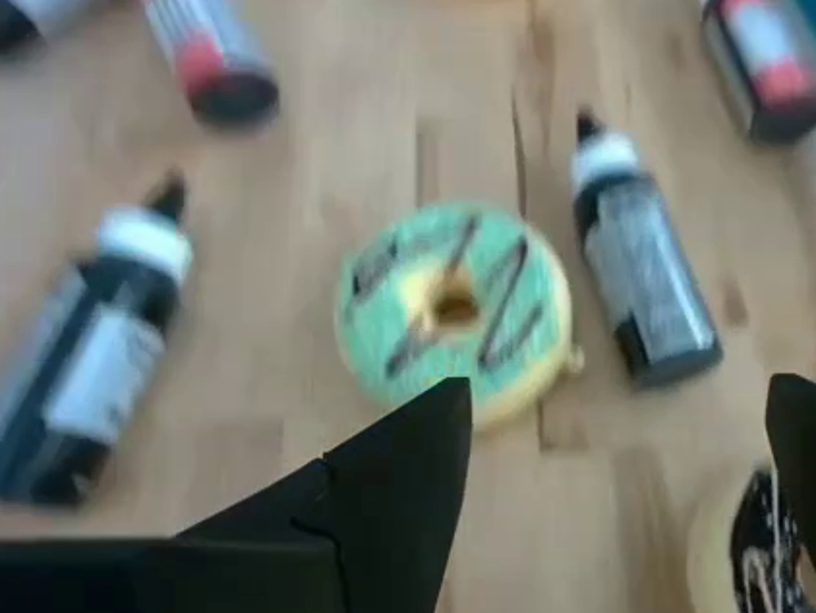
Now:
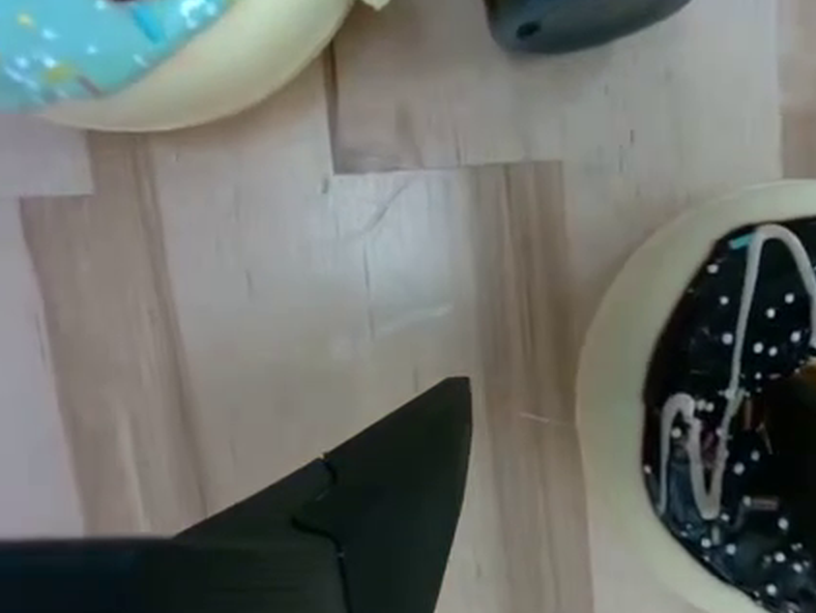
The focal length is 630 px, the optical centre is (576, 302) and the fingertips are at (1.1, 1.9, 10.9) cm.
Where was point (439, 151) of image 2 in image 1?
[596, 443]
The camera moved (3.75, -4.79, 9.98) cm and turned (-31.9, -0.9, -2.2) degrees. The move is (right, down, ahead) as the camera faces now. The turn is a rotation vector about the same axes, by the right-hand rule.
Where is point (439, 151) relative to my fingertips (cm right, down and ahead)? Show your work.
In image 1: (596, 443)
Lens distortion: small
Without the rotation = (596, 443) rotated by (31.9, 0.9, 2.2) degrees = (608, 83)
Shift in x = 608 − 439 = 169 px
Pixels from centre = 608 − 576 = 32 px
Depth = (focal length × move right − pixels from centre × move ahead) / shift = (630 × 3.75 − 32 × 9.98) / 169 = (2362.5 − 319.36) / 169 = 2043.14 / 169 = 12.1 cm
Right of the camera = (x − centre x) × depth / focal length = (439 − 576) × 12.1 / 630 = -2.6 cm
Down from the camera = (y − centre y) × depth / focal length = (151 − 302) × 12.1 / 630 = -2.9 cm
Offset = (right, down, depth) − fingertips = (-2.6, -2.9, 12.1) − (1.1, 1.9, 10.9) = (-3.7, -4.8, 1.2) cm
Is that point where the fingertips would close? no
